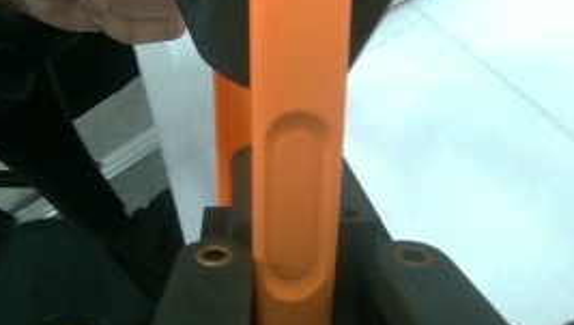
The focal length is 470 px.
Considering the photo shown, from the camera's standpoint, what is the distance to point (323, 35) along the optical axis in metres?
0.063

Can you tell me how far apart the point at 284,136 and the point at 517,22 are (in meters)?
0.260

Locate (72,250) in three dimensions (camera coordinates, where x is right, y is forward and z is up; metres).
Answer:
(-0.150, 0.314, -0.062)

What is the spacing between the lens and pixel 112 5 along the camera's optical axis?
0.162 m

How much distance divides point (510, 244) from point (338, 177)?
0.562ft

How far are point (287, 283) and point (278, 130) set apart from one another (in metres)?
0.025

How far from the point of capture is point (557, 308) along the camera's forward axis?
0.194 metres

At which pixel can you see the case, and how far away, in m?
(302, 117), 0.066 m

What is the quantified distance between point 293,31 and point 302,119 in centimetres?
1.2

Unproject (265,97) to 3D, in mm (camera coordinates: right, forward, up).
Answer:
(-3, 65, 9)

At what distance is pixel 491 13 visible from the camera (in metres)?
0.289

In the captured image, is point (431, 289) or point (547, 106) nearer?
point (431, 289)

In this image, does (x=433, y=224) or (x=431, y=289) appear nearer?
(x=431, y=289)

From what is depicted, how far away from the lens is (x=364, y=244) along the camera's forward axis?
0.268 ft

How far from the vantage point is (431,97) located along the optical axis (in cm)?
27.2

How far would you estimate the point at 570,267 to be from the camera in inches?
7.88

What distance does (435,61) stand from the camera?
28.5 centimetres

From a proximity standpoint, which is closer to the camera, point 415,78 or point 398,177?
point 398,177
